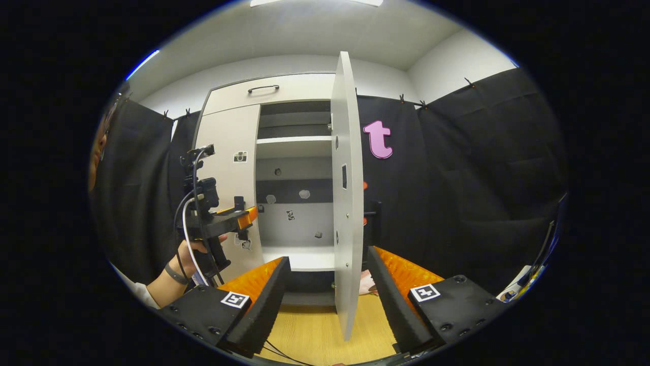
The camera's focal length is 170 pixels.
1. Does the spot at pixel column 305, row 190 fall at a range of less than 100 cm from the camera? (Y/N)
Y
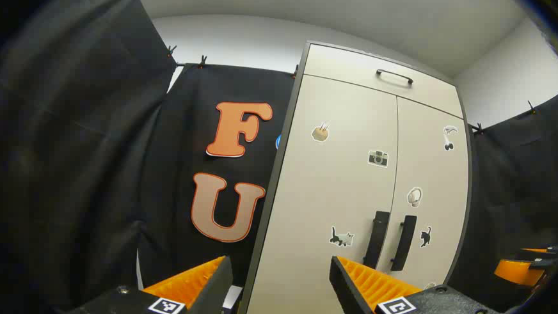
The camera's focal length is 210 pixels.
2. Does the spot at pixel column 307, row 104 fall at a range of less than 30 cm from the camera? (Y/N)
N
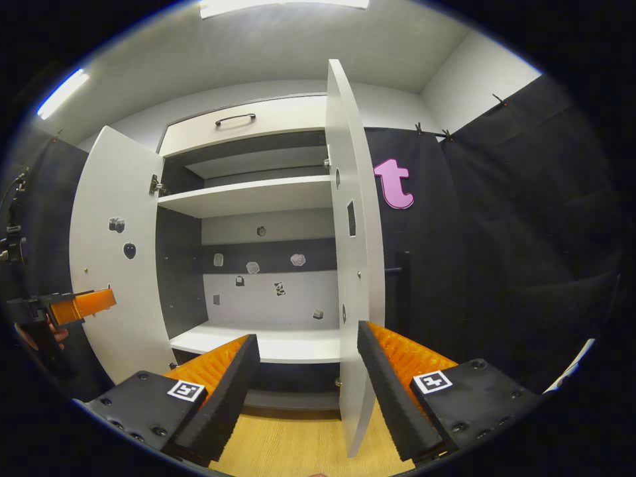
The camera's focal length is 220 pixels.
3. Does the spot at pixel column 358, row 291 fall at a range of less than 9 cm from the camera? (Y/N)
N
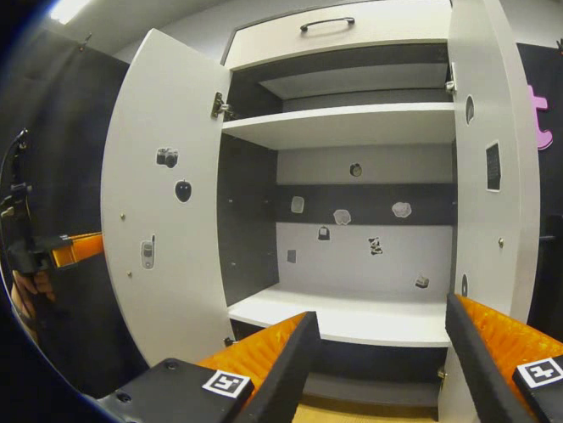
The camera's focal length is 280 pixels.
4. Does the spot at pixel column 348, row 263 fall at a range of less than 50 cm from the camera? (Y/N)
N
